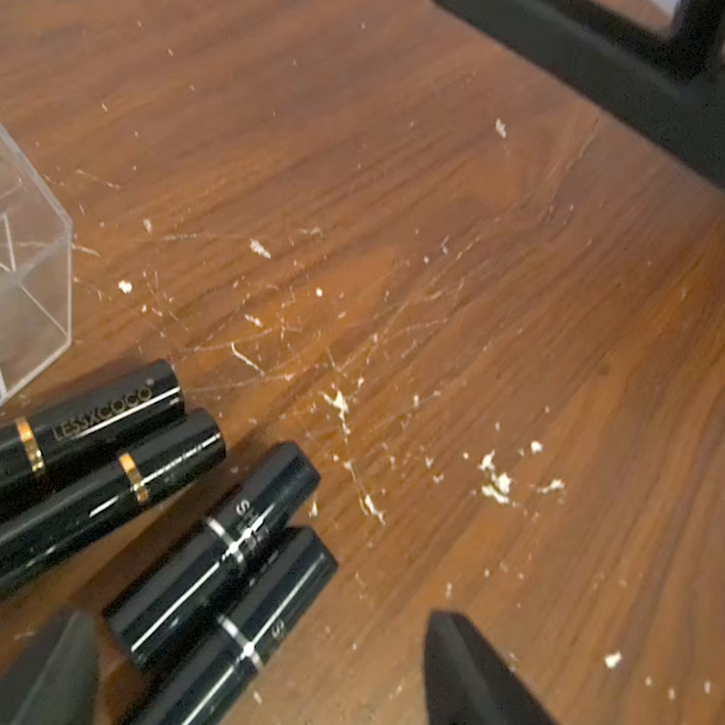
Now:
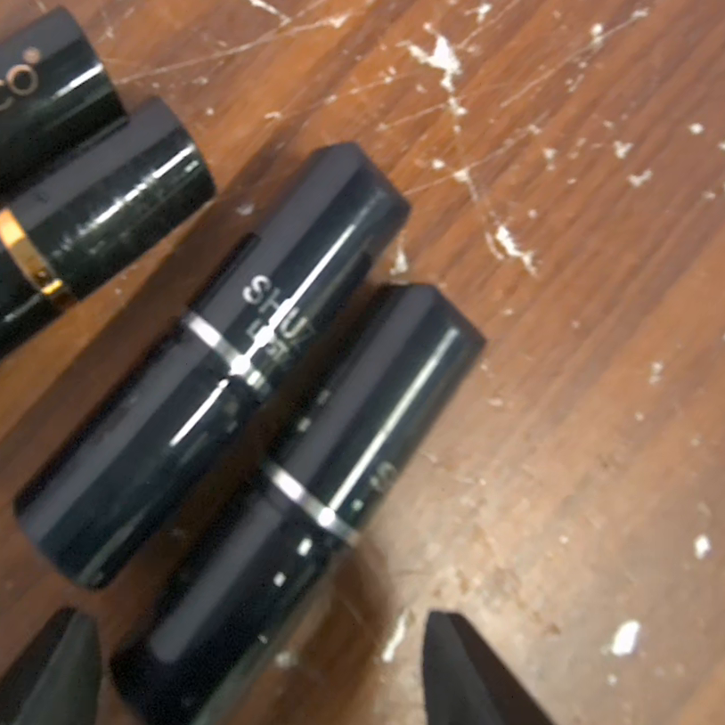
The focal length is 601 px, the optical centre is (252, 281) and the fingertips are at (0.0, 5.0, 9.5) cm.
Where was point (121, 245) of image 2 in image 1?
[180, 479]
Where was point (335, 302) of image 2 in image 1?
[281, 522]
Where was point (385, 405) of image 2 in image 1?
[285, 590]
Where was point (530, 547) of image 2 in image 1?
[380, 692]
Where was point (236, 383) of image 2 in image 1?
[229, 558]
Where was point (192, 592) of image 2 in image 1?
[169, 685]
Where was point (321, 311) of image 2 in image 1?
[274, 525]
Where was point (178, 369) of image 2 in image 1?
[200, 547]
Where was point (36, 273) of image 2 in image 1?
[138, 488]
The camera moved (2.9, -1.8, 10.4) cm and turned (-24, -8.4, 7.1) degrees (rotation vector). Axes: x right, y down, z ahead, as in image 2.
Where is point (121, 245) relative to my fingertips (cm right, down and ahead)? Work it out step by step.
Same point in image 1: (180, 479)
Lens distortion: small
With the camera's turn undone = (180, 479) rotated by (24, 8.4, -7.1) degrees = (279, 222)
Shift in x = 279 - 121 = 158 px
Pixels from centre = 279 - 252 = 27 px
Depth = (focal length × move right - pixels from centre × move ahead) / shift = (601 × 2.9 - 27 × 10.4) / 158 = (1742.9 - 280.8) / 158 = 1462.1 / 158 = 9.3 cm
Right of the camera = (x - centre x) × depth / focal length = (121 - 252) × 9.3 / 601 = -2.0 cm
Down from the camera = (y - centre y) × depth / focal length = (245 - 281) × 9.3 / 601 = -0.6 cm
From the fingertips = (right, down, depth) - fingertips = (-2.0, -0.6, 9.3) - (0.0, 5.0, 9.5) = (-2.0, -5.6, -0.2) cm
If I closed now, would that point be between the fingertips? no
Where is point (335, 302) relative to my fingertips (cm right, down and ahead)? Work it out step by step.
Same point in image 1: (281, 522)
Lens distortion: small, but non-square pixels can throw off triangulation
Estimated depth ≈ 10.0 cm
Right of the camera = (x - centre x) × depth / focal length = (335 - 252) × 10.0 / 601 = 1.4 cm
Down from the camera = (y - centre y) × depth / focal length = (302 - 281) × 10.0 / 601 = 0.3 cm
From the fingertips = (right, down, depth) - fingertips = (1.4, 0.3, 10.0) - (0.0, 5.0, 9.5) = (1.4, -4.7, 0.5) cm
If I closed now, would that point be between the fingertips? no
